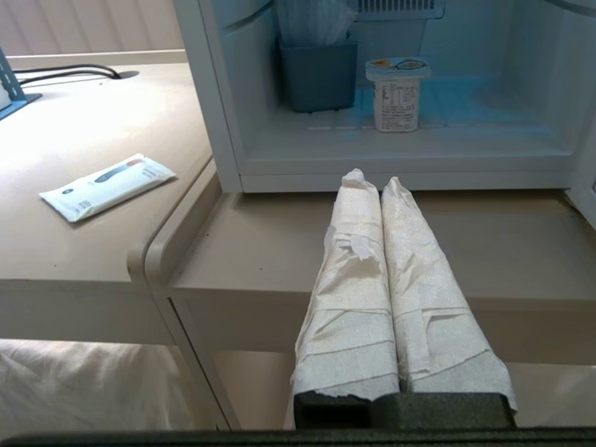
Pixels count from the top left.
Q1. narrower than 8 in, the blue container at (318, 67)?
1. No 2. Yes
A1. 2. Yes

